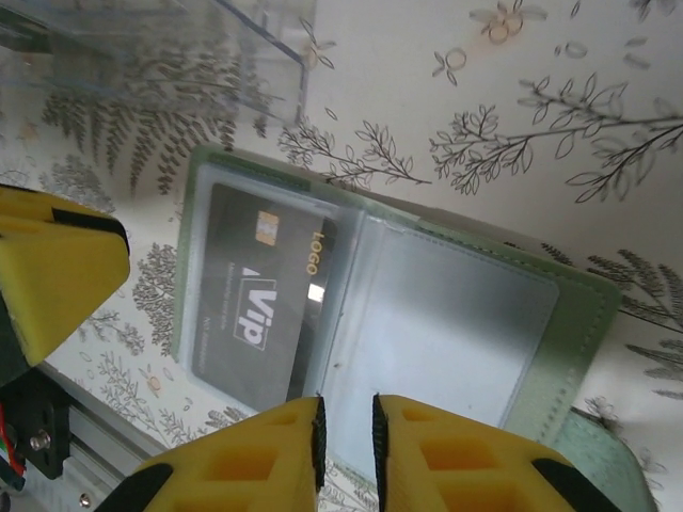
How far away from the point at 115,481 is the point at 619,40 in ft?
1.096

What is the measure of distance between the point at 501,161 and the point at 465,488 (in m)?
0.090

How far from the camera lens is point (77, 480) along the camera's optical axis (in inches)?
11.16

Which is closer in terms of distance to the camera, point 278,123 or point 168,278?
point 278,123

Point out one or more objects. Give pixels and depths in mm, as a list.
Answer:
- dark grey credit card (261, 304): 164 mm
- holder (160, 53): 176 mm

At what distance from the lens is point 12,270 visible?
9.9 centimetres

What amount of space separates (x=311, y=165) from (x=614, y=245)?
0.097m

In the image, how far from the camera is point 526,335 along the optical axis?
12.3cm

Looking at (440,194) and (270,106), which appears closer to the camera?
(440,194)

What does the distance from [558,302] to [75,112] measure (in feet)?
0.780

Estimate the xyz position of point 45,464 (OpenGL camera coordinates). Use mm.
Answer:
(-209, -146, -288)

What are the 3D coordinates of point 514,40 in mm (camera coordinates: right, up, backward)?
(46, 58, -112)

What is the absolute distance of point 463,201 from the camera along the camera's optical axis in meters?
0.126

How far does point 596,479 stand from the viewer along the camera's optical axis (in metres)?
0.121

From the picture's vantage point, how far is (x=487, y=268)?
12.5 cm

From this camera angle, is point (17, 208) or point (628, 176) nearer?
point (628, 176)

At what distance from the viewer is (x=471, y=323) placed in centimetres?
12.8

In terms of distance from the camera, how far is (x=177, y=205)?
0.616 ft
